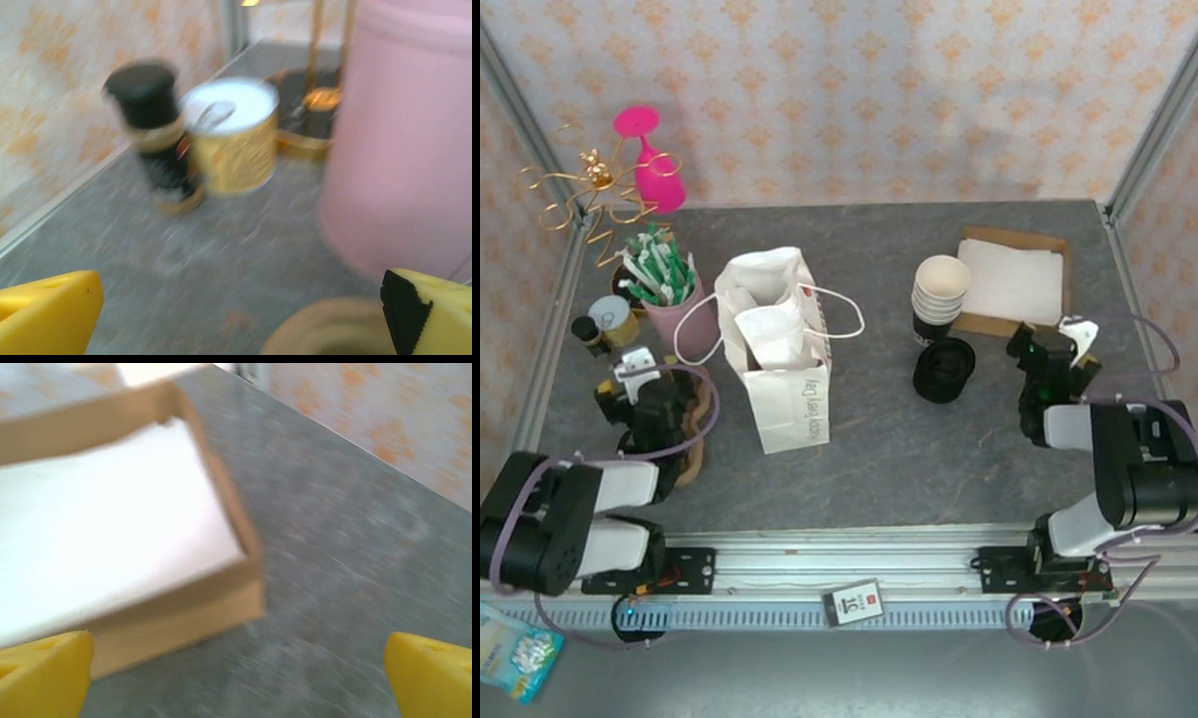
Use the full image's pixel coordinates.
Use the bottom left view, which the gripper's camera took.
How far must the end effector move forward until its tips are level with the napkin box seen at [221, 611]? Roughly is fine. 5cm
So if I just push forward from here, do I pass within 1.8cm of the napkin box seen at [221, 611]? no
